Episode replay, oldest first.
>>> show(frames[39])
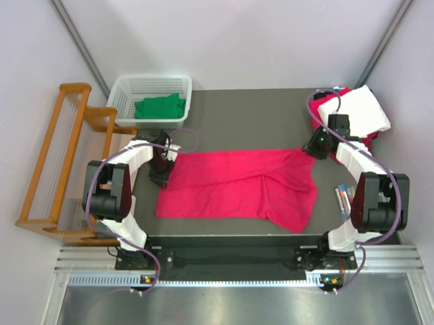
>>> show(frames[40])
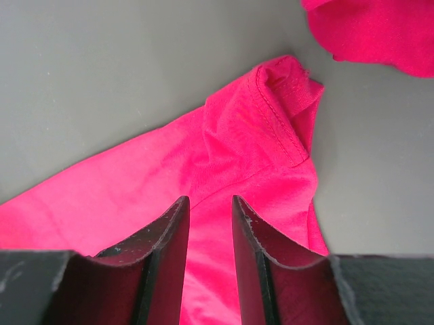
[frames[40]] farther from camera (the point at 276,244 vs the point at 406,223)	the point at 406,223
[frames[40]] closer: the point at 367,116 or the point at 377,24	the point at 377,24
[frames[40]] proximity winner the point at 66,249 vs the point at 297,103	the point at 297,103
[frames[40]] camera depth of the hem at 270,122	16 cm
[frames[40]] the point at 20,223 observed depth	39 cm
